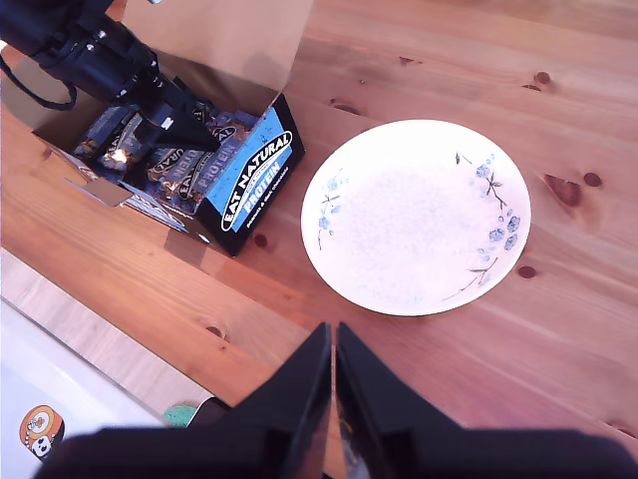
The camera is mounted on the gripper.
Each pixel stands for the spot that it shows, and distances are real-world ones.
The segment joining the spot at pixel column 495, row 65 and the spot at pixel column 282, row 304 has a length of thirty-four centimetres.
The depth of the spot at pixel column 550, row 60 is forty-eight centimetres.
The range from the camera to the spot at pixel column 119, row 379 is forty-one centimetres.
The spot at pixel column 203, row 133 lies at roughly forty-one centimetres from the camera.
From the look of it, the spot at pixel column 495, row 65 is forty-nine centimetres from the camera.
In camera coordinates, the spot at pixel column 311, row 265 has a depth of forty-three centimetres.
The image puts the spot at pixel column 187, row 389 at a depth of forty centimetres.
